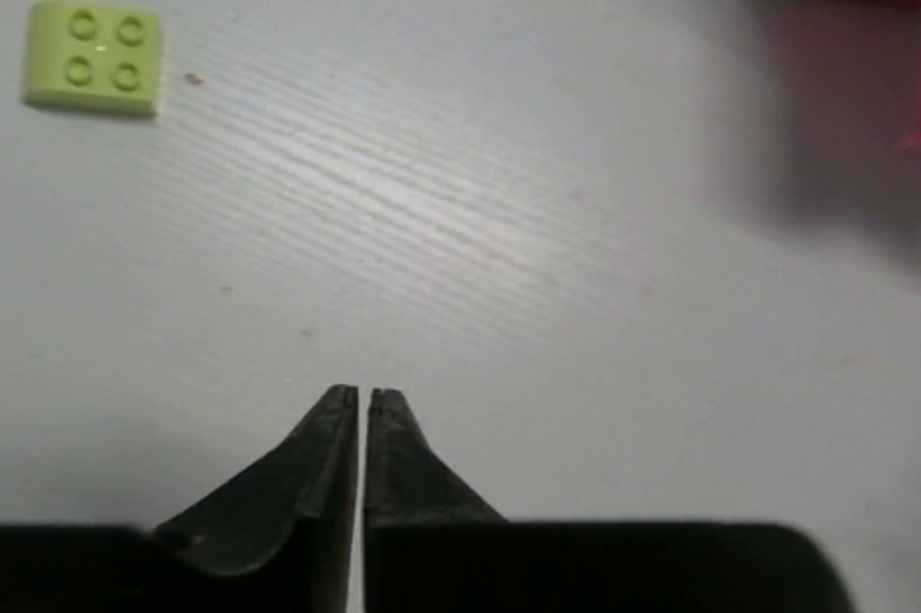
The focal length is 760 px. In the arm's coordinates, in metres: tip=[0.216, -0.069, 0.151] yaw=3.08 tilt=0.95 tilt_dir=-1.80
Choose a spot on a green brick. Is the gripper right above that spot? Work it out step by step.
Green brick: pixel (92, 57)
Spot straight below the gripper: (295, 377)
Offset right in the image ≈ -0.073 m
Offset up in the image ≈ 0.111 m
Image right, in the arm's axes = (cos(yaw), sin(yaw)) = (cos(3.08), sin(3.08)) = (-0.998, 0.062)
Image up, in the arm's axes = (-sin(yaw), cos(yaw)) = (-0.062, -0.998)
Move = offset right · image right + offset up · image up = -0.073 · (-0.998, 0.062) + 0.111 · (-0.062, -0.998) = (0.066, -0.115) m
New position = tip + move = (0.216, -0.069) + (0.066, -0.115) = (0.282, -0.184) m
Length of the move = √(0.066² + (-0.115)²) = 0.133 m
Lined up (within 0.02 m)? 0.133 ≥ 0.02, so no
